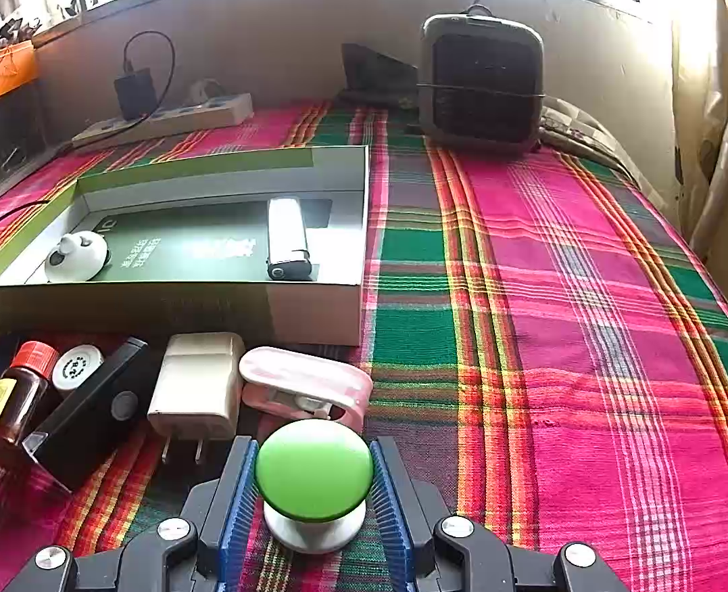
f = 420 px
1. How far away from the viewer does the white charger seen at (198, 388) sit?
Around 141 mm
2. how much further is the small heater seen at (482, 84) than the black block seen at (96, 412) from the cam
Around 206 mm
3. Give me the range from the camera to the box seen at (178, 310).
Around 173 mm
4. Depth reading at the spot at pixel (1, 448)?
Around 110 mm
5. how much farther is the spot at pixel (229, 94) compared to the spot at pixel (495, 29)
Around 234 mm
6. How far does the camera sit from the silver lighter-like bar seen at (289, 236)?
Around 229 mm
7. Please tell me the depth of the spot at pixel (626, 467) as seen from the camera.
Around 134 mm
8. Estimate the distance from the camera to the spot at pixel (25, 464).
Around 121 mm
